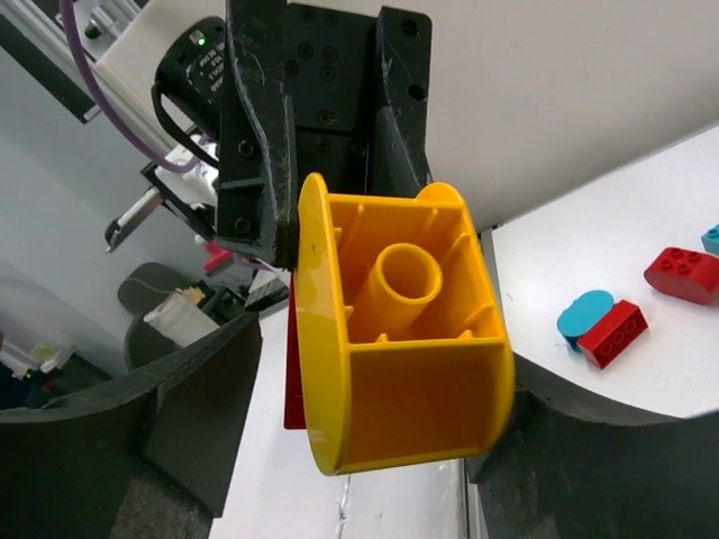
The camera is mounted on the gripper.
Q1. After turning the image a quarter turn clockwise, would the small teal brick at x=590, y=308 sit above or below the yellow lego at x=408, y=362?
A1. below

Q2. Suppose a laser rangefinder on the camera measures both. Which reflection returns sooner, the small teal brick at x=590, y=308 or the yellow lego at x=408, y=362?
A2. the yellow lego

Q3. If you cut the photo vertically between the yellow lego at x=408, y=362 and the small teal brick at x=590, y=308, would the small teal brick at x=590, y=308 be on the left-hand piece?
A3. no

